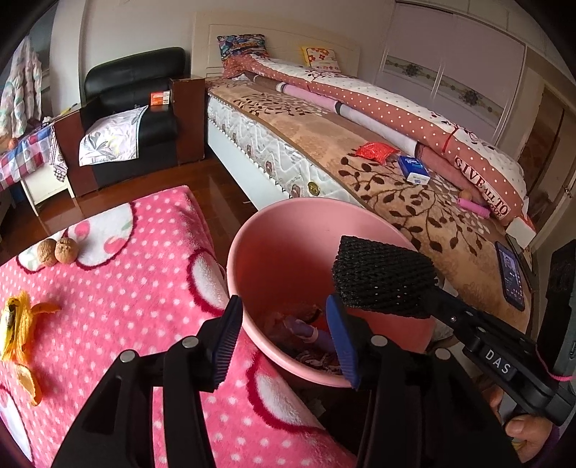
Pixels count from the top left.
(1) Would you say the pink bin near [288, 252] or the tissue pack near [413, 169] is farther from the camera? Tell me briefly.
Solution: The tissue pack is further away.
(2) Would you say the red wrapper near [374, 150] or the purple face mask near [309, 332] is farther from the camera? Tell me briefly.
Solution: The red wrapper is further away.
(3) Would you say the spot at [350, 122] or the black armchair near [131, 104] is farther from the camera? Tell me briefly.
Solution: The black armchair near [131, 104] is further away.
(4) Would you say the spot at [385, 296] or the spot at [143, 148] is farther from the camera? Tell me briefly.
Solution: The spot at [143, 148] is further away.
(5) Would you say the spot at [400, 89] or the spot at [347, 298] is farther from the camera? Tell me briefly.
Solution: The spot at [400, 89] is further away.
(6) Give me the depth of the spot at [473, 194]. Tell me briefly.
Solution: About 38.3 centimeters.
